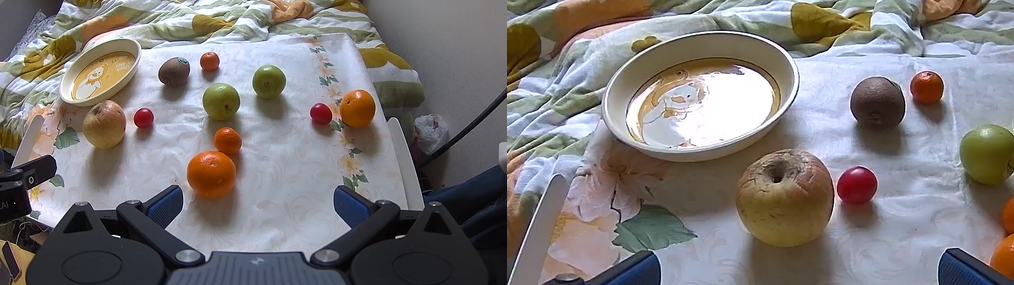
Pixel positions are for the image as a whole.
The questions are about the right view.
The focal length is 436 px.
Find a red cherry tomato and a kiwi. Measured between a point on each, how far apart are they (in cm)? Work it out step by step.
Red cherry tomato: at (857, 183), depth ~ 33.6 cm
Kiwi: at (877, 102), depth ~ 38.7 cm
Difference across the image ~ 7.5 cm
Depth difference = 38.7 - 33.6 = 5.1 cm
Distance = sqrt(difference across the image**2 + depth difference**2) = sqrt(7.5**2 + 5.1**2) = 9.1 cm
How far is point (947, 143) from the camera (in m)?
0.395
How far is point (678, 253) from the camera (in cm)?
31.6
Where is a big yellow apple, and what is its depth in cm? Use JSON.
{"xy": [786, 197], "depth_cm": 28.2}
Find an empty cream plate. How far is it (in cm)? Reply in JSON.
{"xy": [625, 92], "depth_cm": 42.6}
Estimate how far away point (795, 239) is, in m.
0.293
